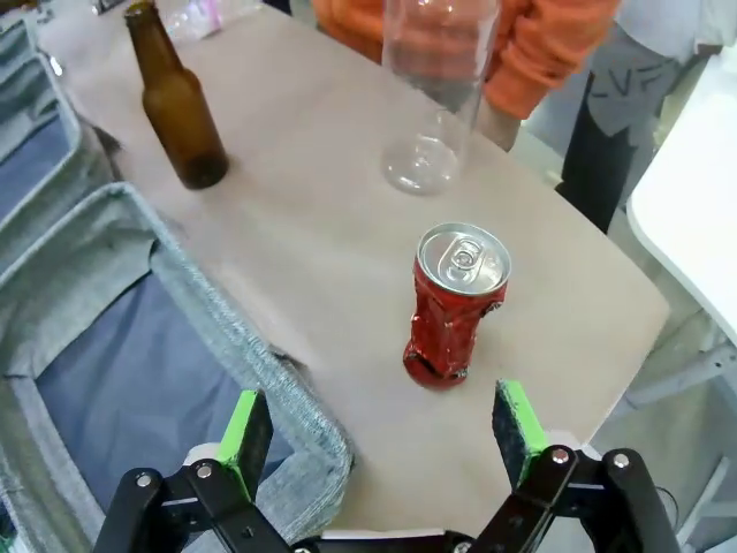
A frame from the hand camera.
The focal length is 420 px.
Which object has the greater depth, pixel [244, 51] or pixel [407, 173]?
Pixel [244, 51].
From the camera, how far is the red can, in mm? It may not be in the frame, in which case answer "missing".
Around 212 mm.
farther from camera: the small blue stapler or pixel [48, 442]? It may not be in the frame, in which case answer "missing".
missing
